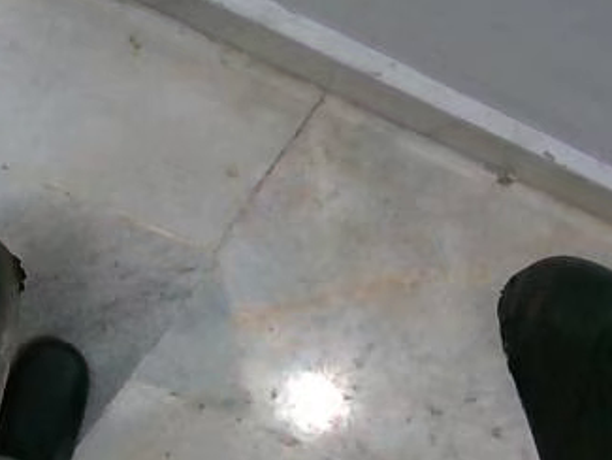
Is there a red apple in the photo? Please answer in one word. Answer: No
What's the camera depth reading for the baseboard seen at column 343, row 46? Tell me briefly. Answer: Looks like 0.564 m.
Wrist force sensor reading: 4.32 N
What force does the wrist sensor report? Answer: The wrist sensor reports a force of 4.32 N.
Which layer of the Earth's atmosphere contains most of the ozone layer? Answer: The stratosphere contains most of the ozone layer.
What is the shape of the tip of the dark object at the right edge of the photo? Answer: Rounded
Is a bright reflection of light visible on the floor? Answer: Yes, it is visible.
